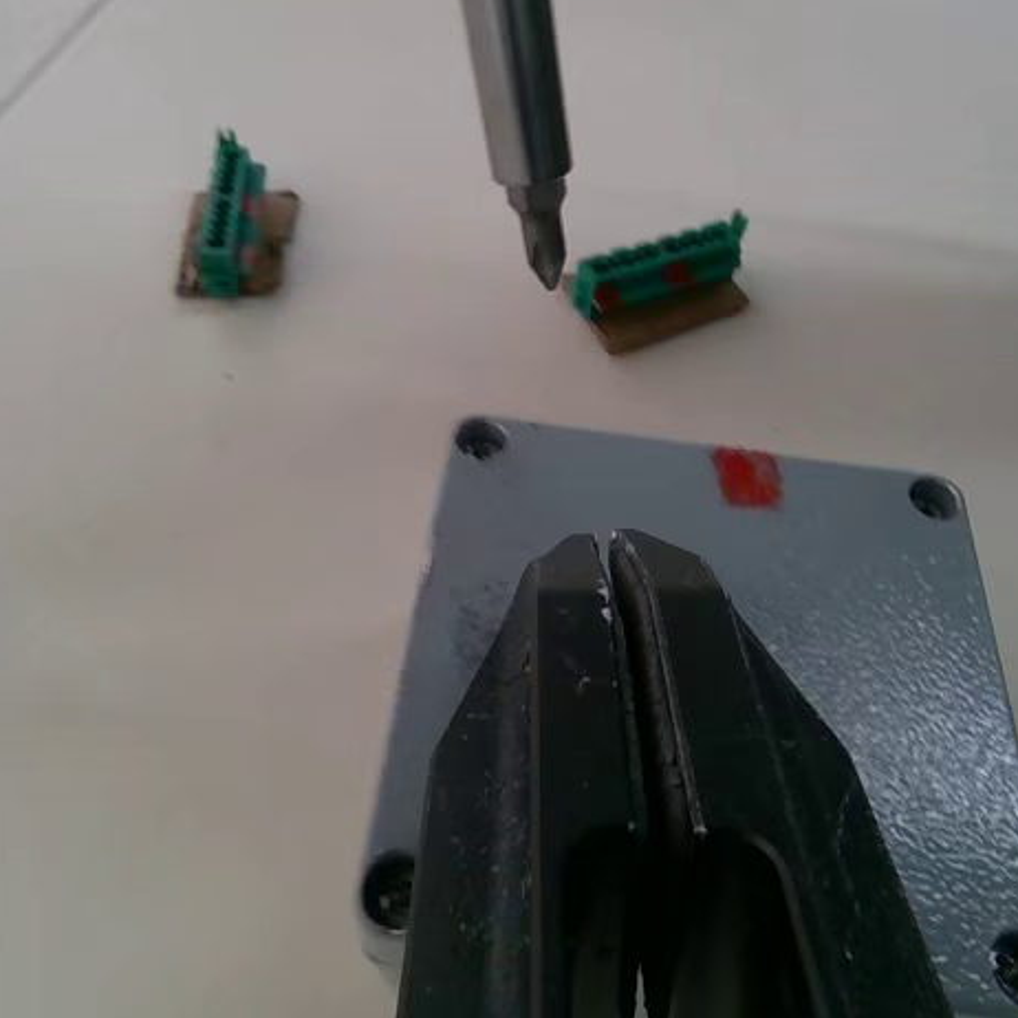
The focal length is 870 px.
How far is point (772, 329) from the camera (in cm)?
20.2
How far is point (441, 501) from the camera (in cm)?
10.4
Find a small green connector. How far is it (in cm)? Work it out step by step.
Pixel: (635, 274)
Opposite edges: (570, 295), (739, 243)
Apparent span = √((739 - 570)² + (295 - 243)²) = 177 px
True span ≈ 4.1 cm
Distance from the camera = focal length · true span / apparent span = 870 · 4.1 / 177 = 20.2 cm
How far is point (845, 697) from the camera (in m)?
0.094
